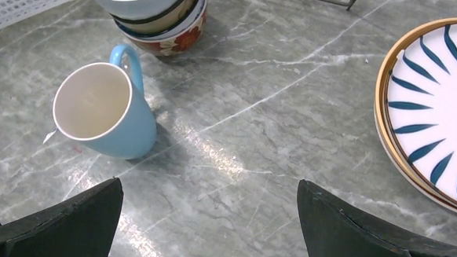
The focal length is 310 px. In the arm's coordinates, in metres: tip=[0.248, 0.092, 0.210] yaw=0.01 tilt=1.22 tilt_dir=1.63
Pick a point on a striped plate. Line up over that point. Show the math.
Striped plate: at (429, 112)
Going straight down, the gripper lands at: (244, 226)
Gap right in the image ≈ 0.186 m
Gap up in the image ≈ 0.100 m
Image right, in the arm's axes = (cos(yaw), sin(yaw)) = (cos(0.01), sin(0.01)) = (1.000, 0.010)
Image up, in the arm's axes = (-sin(yaw), cos(yaw)) = (-0.010, 1.000)
Move = gap right × image right + gap up × image up = 0.186 × (1.000, 0.010) + 0.100 × (-0.010, 1.000) = (0.185, 0.102) m
New position = tip + move = (0.248, 0.092) + (0.185, 0.102) = (0.433, 0.194) m
Distance to move = √(0.185² + 0.102²) = 0.211 m
Lined up before the move (within 0.02 m)? 0.211 ≥ 0.02, so no
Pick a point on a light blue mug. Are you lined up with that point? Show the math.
Light blue mug: at (107, 112)
Going straight down, the gripper lands at: (244, 226)
Gap right in the image ≈ -0.152 m
Gap up in the image ≈ 0.126 m
Image right, in the arm's axes = (cos(yaw), sin(yaw)) = (cos(0.01), sin(0.01)) = (1.000, 0.010)
Image up, in the arm's axes = (-sin(yaw), cos(yaw)) = (-0.010, 1.000)
Move = gap right × image right + gap up × image up = -0.152 × (1.000, 0.010) + 0.126 × (-0.010, 1.000) = (-0.153, 0.124) m
New position = tip + move = (0.248, 0.092) + (-0.153, 0.124) = (0.095, 0.216) m
Distance to move = √((-0.153)² + 0.124²) = 0.197 m
Lined up (within 0.02 m)? 0.197 ≥ 0.02, so no
